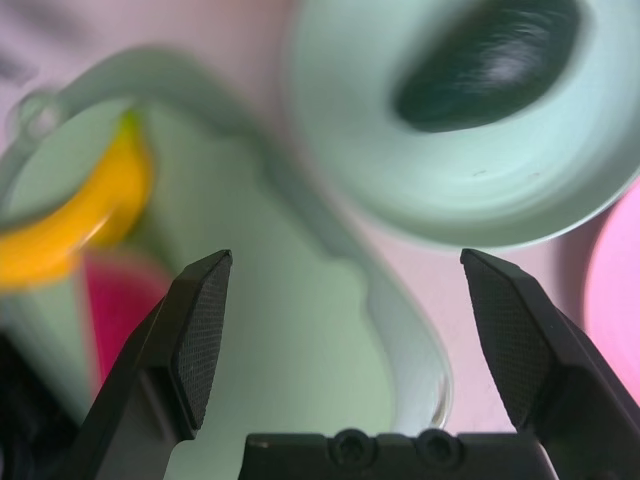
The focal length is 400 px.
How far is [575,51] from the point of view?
0.676ft

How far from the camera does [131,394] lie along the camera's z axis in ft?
0.236

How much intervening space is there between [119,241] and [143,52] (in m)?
0.124

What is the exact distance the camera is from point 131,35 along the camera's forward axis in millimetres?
255

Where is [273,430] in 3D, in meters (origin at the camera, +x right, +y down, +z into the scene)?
(-0.026, 0.121, 0.248)

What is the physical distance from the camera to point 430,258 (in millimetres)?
229

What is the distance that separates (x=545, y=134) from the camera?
21.1 cm

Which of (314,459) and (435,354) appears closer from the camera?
(314,459)

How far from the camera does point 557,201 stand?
0.203 m

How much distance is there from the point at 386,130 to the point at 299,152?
5.3 centimetres

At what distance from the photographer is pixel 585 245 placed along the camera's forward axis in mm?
213

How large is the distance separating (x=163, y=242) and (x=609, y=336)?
265 mm

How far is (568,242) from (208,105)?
227 mm

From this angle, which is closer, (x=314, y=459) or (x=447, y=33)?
(x=314, y=459)

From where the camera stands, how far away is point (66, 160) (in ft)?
0.859

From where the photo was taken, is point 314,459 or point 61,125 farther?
point 61,125

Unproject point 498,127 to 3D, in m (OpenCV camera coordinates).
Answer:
(0.102, -0.062, 0.216)

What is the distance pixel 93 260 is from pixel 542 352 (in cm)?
20.0

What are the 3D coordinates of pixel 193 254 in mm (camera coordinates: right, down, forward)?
(-78, 10, 252)

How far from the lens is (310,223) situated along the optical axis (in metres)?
0.240

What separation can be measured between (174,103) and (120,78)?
4.2cm
